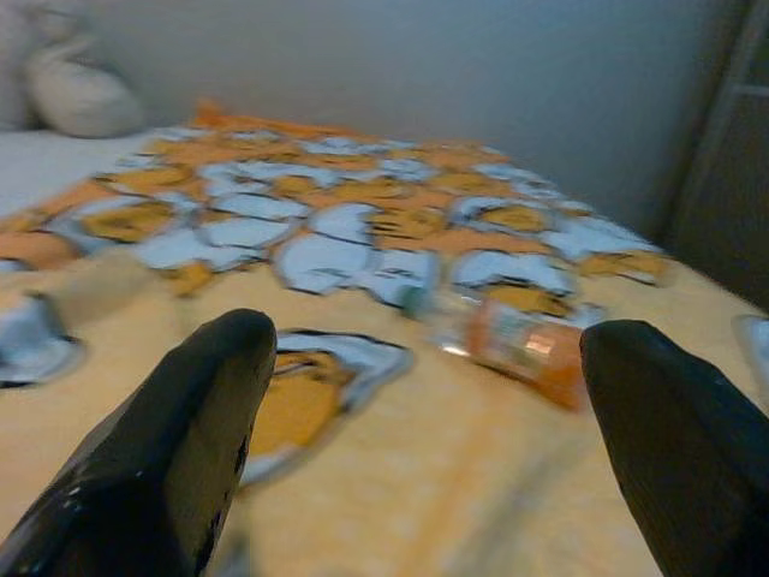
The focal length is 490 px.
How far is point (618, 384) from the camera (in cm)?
8.9
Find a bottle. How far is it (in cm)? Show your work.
Location: (471, 325)
Edge pixels: (486, 366), (513, 308)
Size in pixels = √((513 - 486)² + (366 - 308)²) = 64 px
Real size ≈ 5.1 cm
Depth = focal length × real size / size in pixels = 490 × 5.1 / 64 = 39.0 cm
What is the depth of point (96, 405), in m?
0.27
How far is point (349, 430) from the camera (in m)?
0.31
